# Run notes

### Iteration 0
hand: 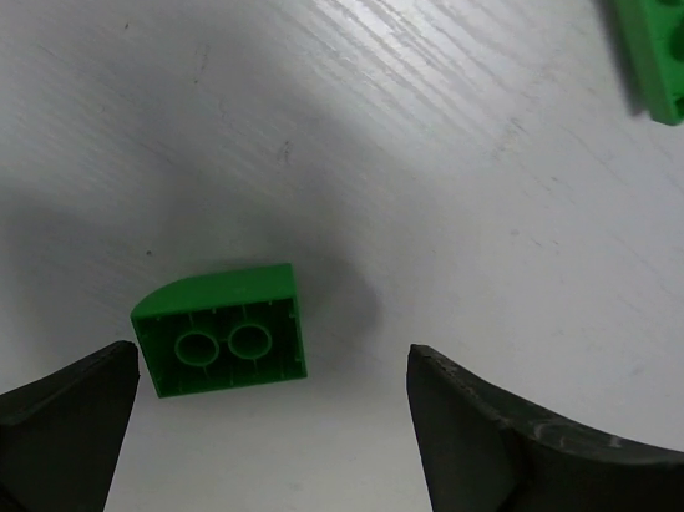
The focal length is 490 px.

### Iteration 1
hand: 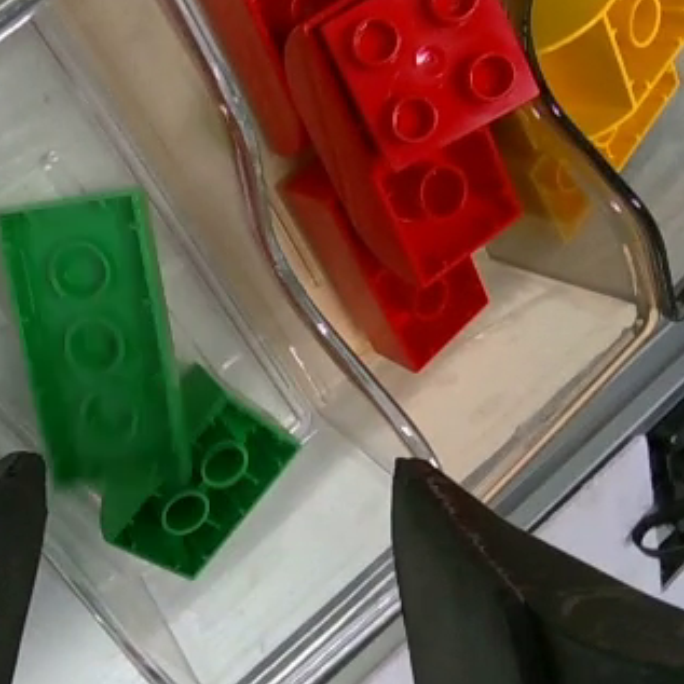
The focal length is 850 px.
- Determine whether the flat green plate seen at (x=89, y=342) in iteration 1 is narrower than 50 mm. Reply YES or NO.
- YES
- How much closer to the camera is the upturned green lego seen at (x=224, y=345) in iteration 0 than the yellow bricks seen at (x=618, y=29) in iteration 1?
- 54 mm
